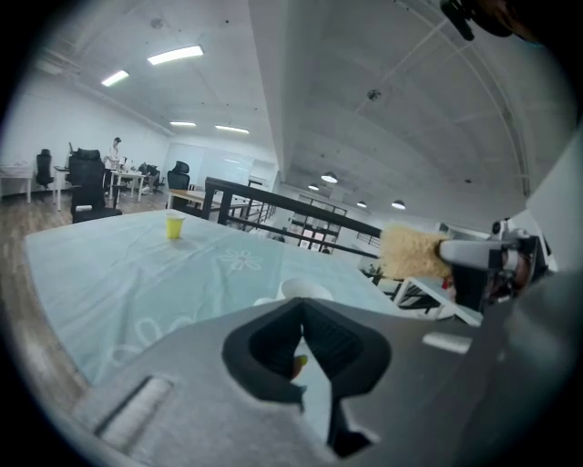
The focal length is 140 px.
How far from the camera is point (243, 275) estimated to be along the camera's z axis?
368 mm

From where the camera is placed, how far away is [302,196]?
6396 millimetres

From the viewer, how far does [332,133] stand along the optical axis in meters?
3.64

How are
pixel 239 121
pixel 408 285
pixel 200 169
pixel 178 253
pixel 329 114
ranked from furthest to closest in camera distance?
pixel 200 169
pixel 239 121
pixel 329 114
pixel 408 285
pixel 178 253

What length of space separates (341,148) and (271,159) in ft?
8.68

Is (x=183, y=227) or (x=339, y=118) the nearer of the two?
(x=183, y=227)

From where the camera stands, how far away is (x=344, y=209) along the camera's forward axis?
6.25m

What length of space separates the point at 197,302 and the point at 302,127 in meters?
4.84

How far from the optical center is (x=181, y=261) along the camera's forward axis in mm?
308

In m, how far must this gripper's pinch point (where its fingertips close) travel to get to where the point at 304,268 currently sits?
0.45

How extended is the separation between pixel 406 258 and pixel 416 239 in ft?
0.08

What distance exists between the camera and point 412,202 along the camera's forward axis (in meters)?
4.98

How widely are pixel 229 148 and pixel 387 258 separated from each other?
20.551ft

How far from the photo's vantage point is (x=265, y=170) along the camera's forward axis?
5.23 metres

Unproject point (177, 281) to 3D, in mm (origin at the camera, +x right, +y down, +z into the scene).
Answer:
(-268, 108, 237)

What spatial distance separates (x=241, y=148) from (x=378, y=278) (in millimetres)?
5893

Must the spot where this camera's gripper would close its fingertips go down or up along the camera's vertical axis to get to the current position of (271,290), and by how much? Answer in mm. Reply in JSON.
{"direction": "down", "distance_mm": 100}

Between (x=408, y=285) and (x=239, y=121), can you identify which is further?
(x=239, y=121)

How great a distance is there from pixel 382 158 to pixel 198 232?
5.39 meters

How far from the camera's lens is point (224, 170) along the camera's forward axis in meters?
4.80

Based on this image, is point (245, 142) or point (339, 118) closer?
point (339, 118)

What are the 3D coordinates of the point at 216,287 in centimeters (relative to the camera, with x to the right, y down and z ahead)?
(-18.9, 12.7, 27.7)

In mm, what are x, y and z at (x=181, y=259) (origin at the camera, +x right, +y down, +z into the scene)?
(-328, 76, 315)

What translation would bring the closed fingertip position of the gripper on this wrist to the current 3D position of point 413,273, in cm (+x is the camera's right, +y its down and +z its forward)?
(11.0, -1.2, 0.4)

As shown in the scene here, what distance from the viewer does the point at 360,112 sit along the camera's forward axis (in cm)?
256.5

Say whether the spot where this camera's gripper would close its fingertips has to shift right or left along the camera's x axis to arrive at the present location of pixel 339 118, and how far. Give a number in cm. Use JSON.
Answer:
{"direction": "right", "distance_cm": 108.9}

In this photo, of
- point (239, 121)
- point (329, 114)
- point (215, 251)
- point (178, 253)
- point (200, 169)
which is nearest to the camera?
point (178, 253)
